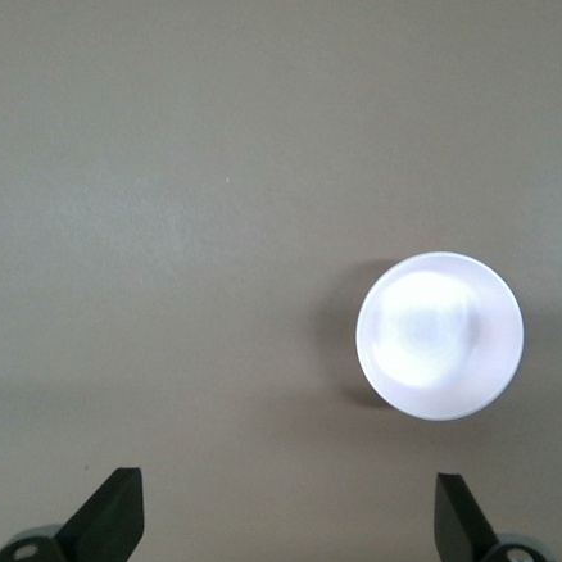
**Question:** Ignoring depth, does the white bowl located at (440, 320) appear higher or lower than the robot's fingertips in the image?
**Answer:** In the image, the white bowl located at (440, 320) appears higher than the robot's fingertips.

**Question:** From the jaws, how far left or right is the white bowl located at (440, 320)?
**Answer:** Best guess: 0.105 m to the right.

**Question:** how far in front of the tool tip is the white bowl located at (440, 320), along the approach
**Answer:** Looks like 0.235 m.

